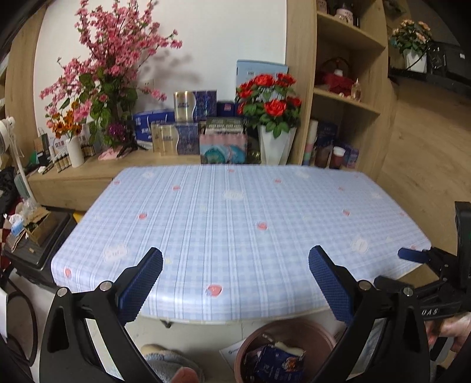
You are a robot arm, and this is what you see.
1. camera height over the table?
Approx. 31.4 centimeters.
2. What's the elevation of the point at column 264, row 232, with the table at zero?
Approx. 0.0 centimeters.
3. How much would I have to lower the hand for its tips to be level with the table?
Approx. 21.3 centimeters.
